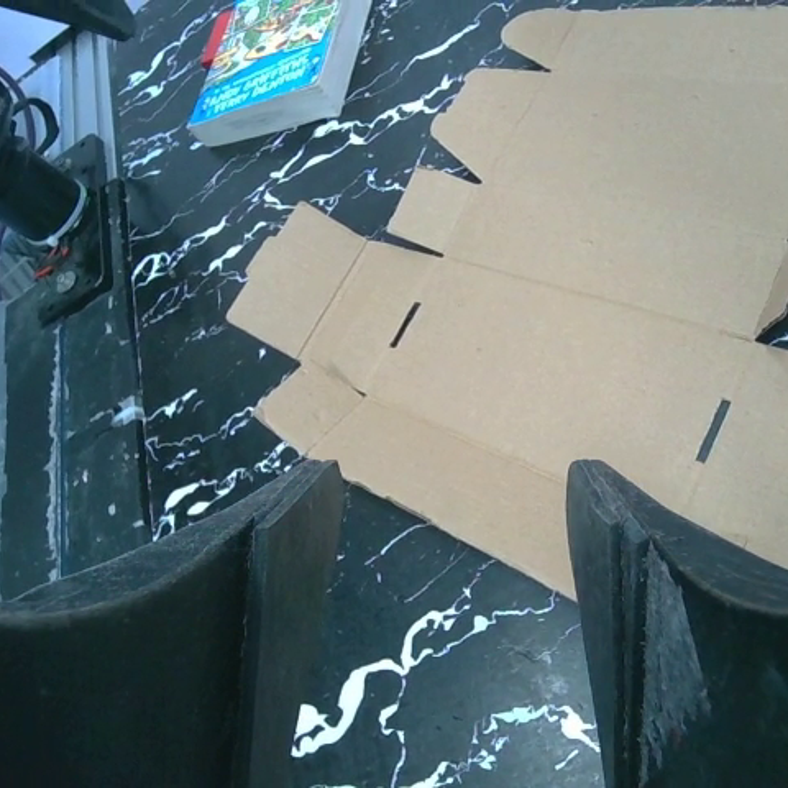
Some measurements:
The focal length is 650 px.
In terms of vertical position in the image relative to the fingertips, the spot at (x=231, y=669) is further down.
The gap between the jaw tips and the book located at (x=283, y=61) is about 43.6 centimetres.
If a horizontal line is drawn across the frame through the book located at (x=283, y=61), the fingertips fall below it.
